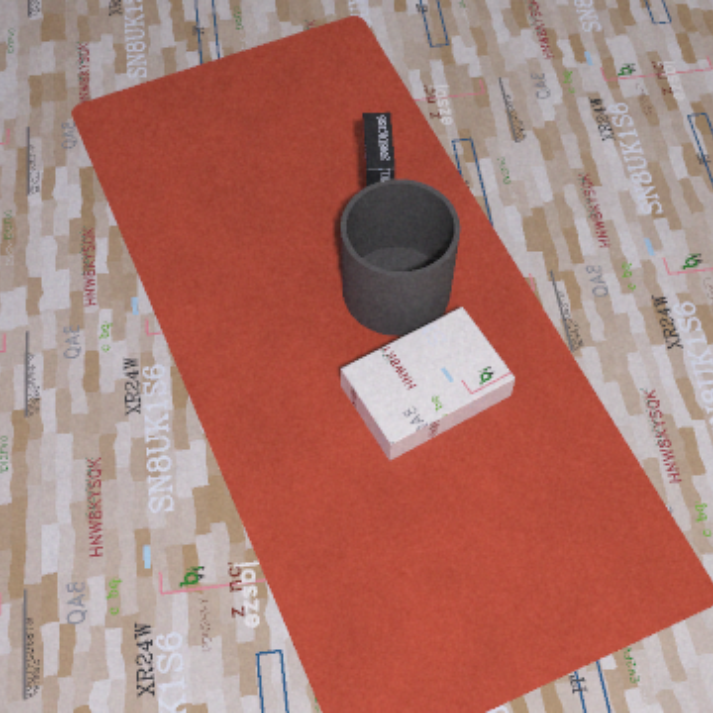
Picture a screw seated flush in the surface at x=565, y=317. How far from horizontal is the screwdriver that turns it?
Roughly 90 deg.
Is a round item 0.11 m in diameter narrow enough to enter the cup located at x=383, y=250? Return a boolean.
False
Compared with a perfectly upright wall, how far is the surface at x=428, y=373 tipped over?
Roughly 90 deg.
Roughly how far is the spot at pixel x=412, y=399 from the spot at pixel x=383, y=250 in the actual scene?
Roughly 0.14 m.
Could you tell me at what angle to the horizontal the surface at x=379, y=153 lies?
Roughly 0 deg.
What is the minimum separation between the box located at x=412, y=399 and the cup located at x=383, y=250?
Roughly 0.01 m.
